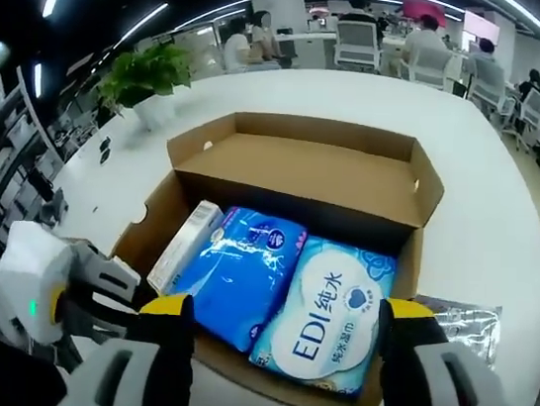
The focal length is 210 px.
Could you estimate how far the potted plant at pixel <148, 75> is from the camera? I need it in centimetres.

48.4 centimeters

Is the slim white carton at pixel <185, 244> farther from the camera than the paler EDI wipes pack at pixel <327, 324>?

yes

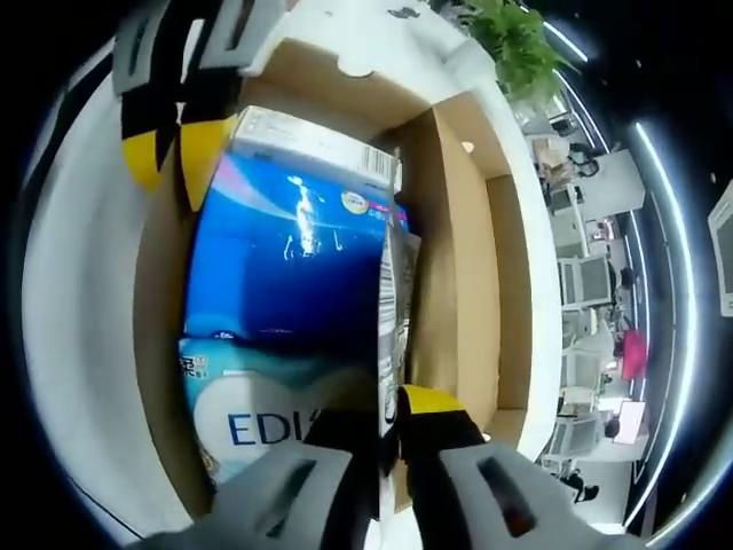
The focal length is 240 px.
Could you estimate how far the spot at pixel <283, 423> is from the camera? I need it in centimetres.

9.6 centimeters

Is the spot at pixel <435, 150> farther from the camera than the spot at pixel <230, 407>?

yes

